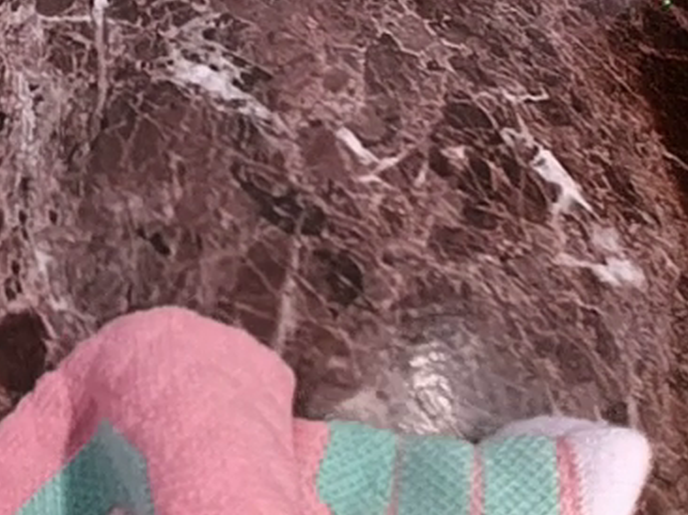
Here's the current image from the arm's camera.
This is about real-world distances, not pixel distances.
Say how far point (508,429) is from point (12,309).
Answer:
approximately 98 millimetres
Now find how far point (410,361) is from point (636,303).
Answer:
approximately 66 millimetres
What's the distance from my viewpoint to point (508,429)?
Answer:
approximately 118 millimetres
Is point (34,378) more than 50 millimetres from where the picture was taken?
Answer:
yes
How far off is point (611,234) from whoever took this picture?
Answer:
approximately 160 millimetres
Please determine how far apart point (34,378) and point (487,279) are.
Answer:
approximately 97 millimetres
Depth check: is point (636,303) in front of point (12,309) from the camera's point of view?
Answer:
no
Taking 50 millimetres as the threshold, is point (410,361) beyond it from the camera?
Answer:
yes
